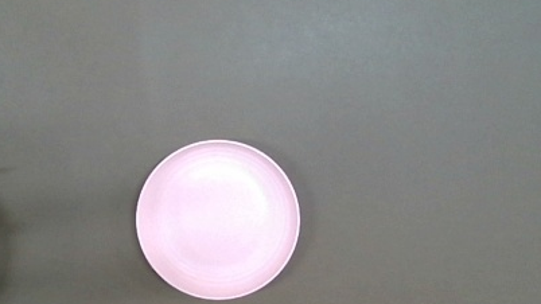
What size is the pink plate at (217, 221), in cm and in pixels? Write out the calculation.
Real size ≈ 19.8 cm
Edge pixels: (136, 219), (299, 219)
Size in pixels = 299 - 136 = 163 px
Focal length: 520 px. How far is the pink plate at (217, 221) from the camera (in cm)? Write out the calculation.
Depth = focal length · real size / size in pixels = 520 · 19.8 / 163 = 63.2 cm
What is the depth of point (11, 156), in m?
0.638
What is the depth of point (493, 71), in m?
0.640
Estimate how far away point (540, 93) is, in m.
0.644
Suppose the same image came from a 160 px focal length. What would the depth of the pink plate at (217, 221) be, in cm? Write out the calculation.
Depth = focal length · real size / size in pixels = 160 · 19.8 / 163 = 19.4 cm
